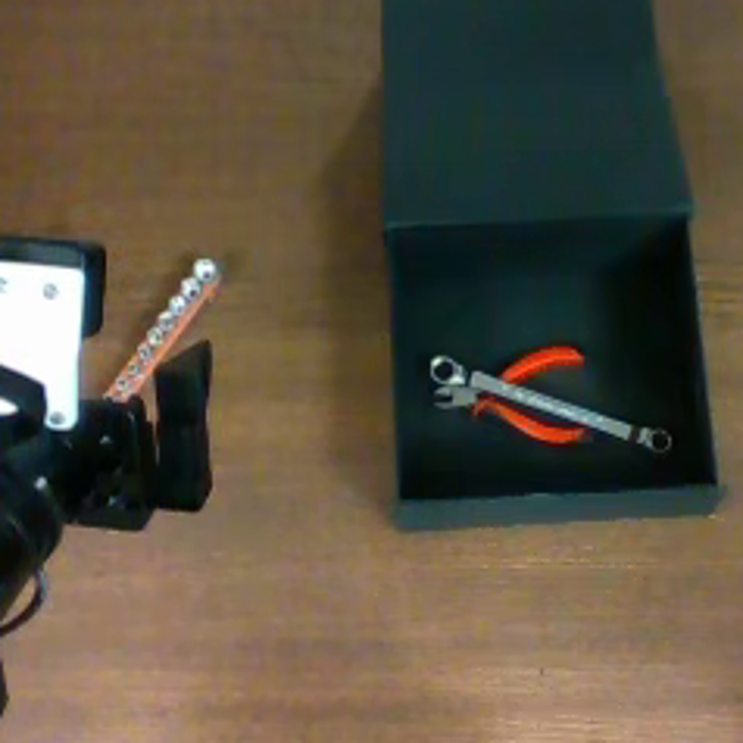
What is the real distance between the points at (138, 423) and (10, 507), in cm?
6.7
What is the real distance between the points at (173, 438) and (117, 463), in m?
0.027
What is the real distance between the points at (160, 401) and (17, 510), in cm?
8.5
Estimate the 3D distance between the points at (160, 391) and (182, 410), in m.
0.012
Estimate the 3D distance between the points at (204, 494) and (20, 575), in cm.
10.1
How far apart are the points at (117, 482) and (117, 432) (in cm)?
2.6
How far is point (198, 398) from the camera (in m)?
0.616
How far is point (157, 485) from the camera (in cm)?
63.2
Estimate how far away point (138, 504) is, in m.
0.612
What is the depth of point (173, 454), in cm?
62.3
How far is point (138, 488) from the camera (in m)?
0.609
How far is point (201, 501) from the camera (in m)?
0.633
